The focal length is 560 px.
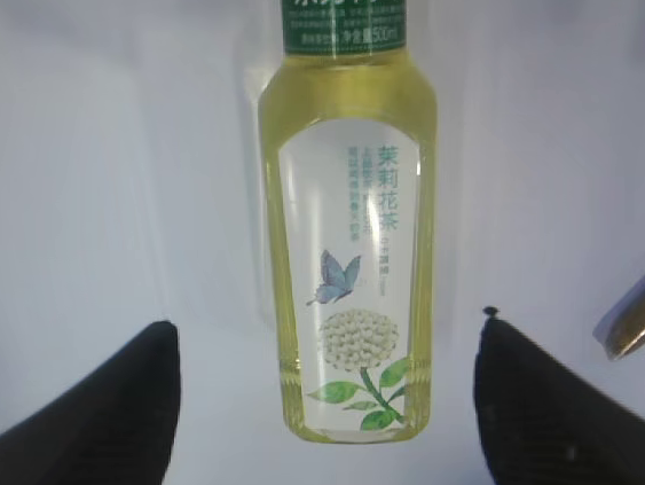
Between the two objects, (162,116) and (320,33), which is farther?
(162,116)

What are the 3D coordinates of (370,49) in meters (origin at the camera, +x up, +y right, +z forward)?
(0.058, 0.015, 0.168)

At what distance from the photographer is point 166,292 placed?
26.3cm

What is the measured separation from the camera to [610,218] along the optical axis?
0.805ft

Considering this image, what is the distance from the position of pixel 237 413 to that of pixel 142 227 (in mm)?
110

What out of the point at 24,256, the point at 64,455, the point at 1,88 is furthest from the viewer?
the point at 24,256

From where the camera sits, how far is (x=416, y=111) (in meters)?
0.176

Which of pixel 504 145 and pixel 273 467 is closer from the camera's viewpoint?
pixel 504 145

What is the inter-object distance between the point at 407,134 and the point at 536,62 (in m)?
0.083

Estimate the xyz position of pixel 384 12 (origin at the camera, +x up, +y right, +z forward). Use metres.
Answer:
(0.069, 0.019, 0.166)

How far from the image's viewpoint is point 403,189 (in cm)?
17.6

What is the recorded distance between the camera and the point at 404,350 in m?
0.200

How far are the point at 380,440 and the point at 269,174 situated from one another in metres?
0.110

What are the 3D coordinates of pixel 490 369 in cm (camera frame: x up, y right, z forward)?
(-2.4, 3.2, 11.1)

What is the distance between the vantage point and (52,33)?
214 mm

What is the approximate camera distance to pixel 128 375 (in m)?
0.095

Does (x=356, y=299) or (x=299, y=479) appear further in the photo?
(x=299, y=479)

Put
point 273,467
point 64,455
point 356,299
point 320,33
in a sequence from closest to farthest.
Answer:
point 64,455, point 320,33, point 356,299, point 273,467

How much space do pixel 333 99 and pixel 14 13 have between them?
13.6 cm

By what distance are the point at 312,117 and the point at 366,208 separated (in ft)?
0.108

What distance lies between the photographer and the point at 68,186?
241 mm

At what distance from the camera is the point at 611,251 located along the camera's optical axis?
25.2 cm
